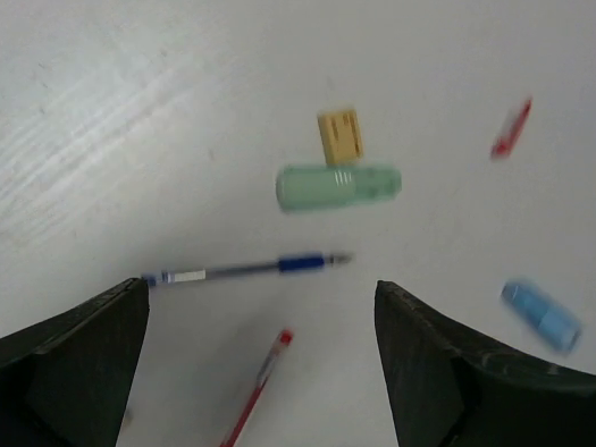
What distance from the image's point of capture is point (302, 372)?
0.972ft

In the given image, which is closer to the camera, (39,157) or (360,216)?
(39,157)

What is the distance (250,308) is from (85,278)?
9.9 centimetres

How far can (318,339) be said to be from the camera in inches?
11.76

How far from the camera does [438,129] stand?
0.320 m

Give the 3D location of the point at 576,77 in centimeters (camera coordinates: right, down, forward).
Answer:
(21.7, -11.4, 36.0)

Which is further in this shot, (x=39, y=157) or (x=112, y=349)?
(x=39, y=157)

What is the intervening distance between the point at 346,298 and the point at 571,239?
0.205 m

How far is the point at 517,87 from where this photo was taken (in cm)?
34.1

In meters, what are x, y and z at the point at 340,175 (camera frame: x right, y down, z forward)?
(0.026, -0.030, 0.284)

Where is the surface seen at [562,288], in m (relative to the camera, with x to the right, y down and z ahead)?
(0.217, 0.054, 0.372)

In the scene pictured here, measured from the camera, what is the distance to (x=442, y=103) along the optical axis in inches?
12.59

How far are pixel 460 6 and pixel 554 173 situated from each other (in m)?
0.148

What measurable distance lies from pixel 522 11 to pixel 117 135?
300mm

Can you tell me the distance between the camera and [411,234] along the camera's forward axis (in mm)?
318

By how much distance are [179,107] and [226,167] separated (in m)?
0.044

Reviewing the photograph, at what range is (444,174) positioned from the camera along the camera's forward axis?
32.4 cm

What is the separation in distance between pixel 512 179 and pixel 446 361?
300mm

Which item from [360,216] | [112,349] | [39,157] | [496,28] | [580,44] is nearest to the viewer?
[112,349]

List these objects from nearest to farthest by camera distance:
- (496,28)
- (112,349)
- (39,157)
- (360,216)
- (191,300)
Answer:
(112,349) → (39,157) → (191,300) → (360,216) → (496,28)

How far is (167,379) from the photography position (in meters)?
0.265

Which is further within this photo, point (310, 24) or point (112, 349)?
point (310, 24)

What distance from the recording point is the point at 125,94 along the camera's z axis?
0.811 feet
